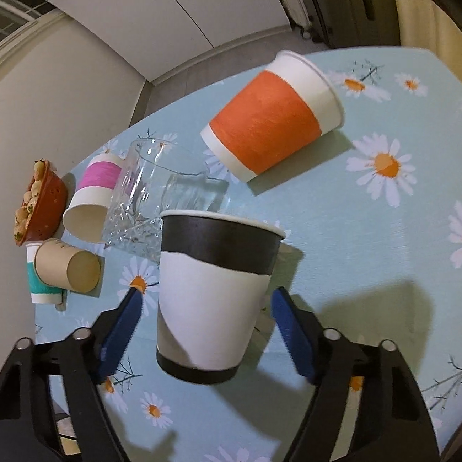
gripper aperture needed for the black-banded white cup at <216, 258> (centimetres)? 5.5
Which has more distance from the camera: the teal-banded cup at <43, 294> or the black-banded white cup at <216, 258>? teal-banded cup
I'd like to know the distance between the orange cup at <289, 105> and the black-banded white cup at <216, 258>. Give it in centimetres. 10.0
